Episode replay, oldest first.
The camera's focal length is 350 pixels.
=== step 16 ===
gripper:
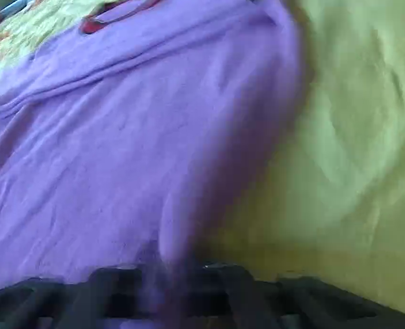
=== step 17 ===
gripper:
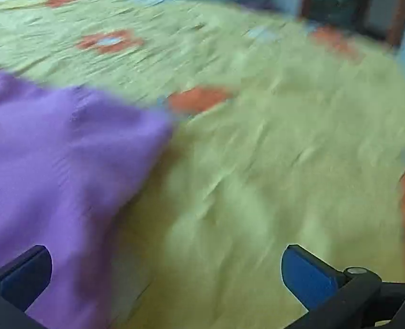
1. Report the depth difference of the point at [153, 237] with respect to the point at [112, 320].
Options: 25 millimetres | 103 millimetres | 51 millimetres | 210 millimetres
51 millimetres
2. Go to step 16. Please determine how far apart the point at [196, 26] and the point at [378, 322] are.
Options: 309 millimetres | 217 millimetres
309 millimetres
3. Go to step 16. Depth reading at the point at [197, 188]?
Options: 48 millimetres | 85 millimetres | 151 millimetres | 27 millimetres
151 millimetres
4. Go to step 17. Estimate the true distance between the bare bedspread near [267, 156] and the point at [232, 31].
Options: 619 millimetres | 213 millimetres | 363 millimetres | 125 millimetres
363 millimetres
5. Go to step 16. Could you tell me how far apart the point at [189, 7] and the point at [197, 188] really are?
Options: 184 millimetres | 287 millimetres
287 millimetres
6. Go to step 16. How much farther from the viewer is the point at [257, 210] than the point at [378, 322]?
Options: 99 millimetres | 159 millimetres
99 millimetres
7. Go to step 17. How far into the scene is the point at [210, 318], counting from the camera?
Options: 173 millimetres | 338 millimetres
173 millimetres
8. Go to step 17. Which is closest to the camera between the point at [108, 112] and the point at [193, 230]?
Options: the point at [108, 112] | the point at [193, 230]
the point at [193, 230]
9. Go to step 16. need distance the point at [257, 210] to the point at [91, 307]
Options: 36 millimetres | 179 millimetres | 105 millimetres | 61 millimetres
105 millimetres
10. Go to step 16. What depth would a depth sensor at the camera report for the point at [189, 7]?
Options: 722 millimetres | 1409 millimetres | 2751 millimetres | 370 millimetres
370 millimetres
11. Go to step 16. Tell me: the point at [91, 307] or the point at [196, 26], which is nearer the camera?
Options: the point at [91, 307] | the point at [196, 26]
the point at [91, 307]
